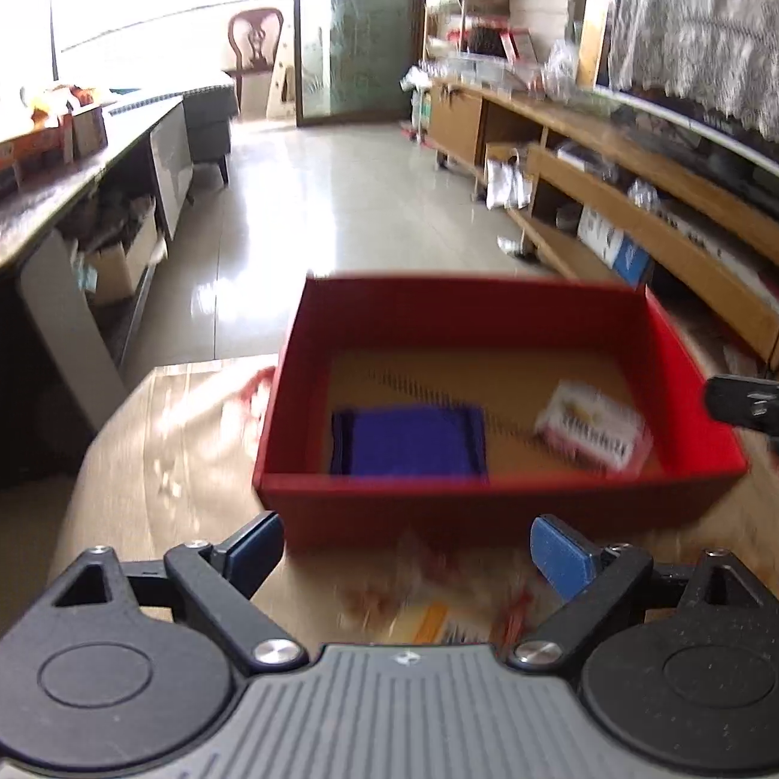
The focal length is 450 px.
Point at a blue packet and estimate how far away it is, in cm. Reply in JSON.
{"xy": [408, 440], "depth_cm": 28.3}
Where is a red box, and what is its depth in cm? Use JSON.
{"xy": [522, 498], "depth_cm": 20.7}
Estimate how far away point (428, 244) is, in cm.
108.7
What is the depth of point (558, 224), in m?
0.908
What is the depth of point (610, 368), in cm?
35.3
